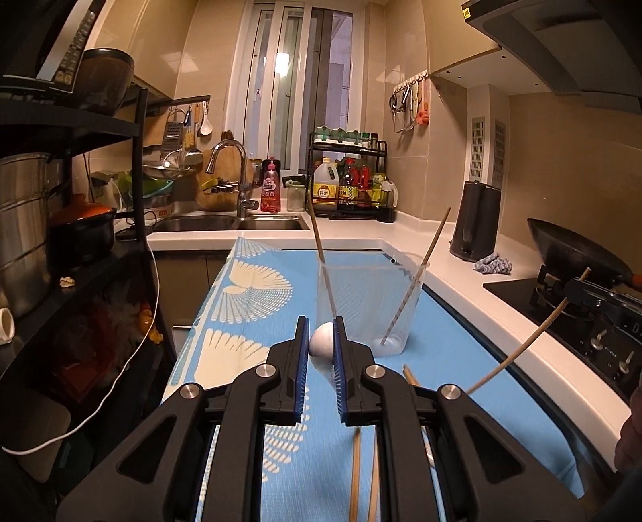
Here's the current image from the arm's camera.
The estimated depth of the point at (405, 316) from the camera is 33.9 centimetres.
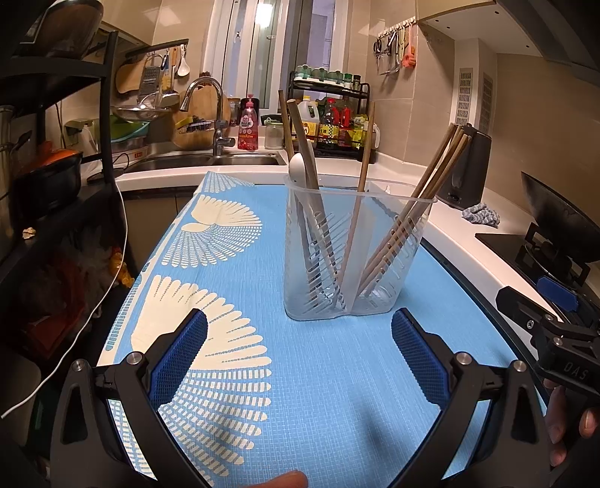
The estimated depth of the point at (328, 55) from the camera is 98.5 centimetres.
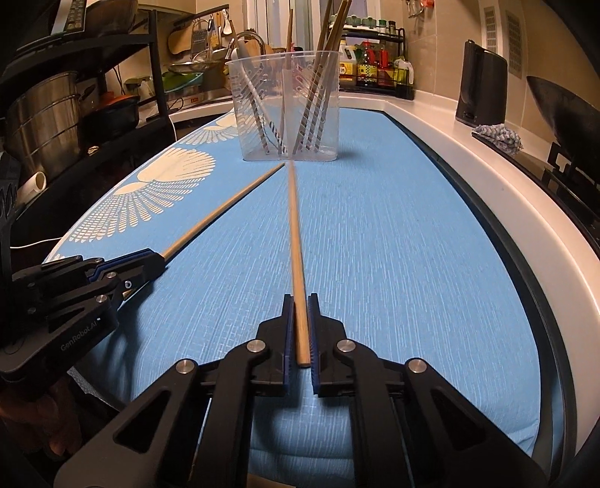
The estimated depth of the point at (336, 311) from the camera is 12.7 centimetres.
